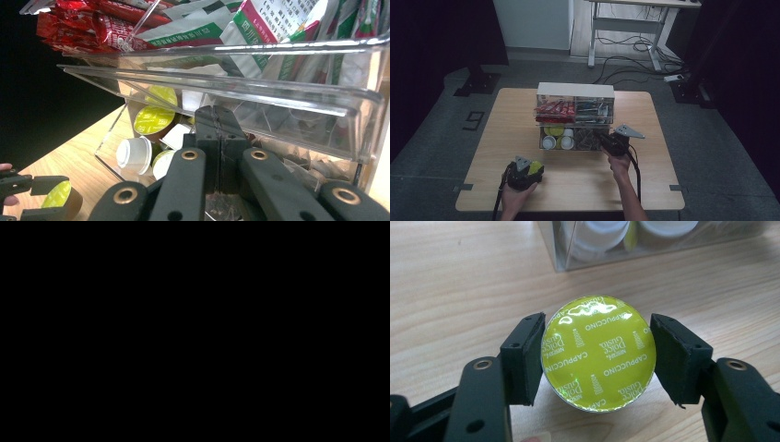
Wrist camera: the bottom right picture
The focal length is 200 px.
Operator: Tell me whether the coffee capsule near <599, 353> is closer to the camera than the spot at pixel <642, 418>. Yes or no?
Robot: yes
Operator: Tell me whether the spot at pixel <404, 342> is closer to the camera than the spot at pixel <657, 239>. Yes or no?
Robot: yes
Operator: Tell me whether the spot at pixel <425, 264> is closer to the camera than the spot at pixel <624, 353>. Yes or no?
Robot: no
